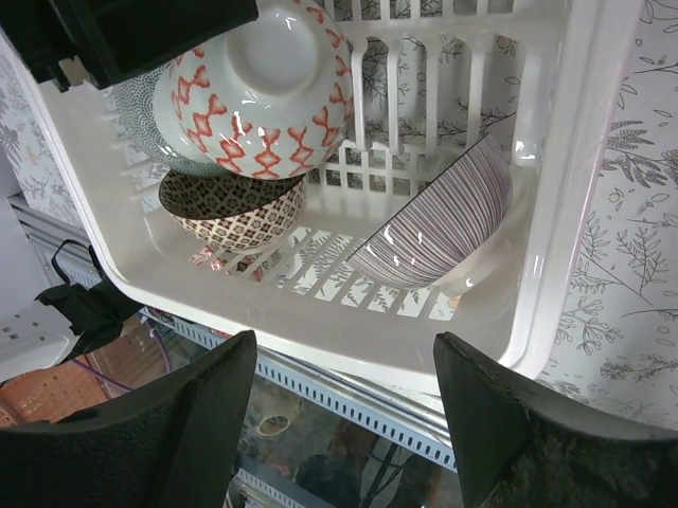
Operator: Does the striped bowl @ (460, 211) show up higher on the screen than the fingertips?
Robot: Yes.
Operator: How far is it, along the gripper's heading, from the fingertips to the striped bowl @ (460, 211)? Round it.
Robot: About 0.07 m.
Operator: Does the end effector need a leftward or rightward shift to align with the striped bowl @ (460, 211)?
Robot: Easy: right.
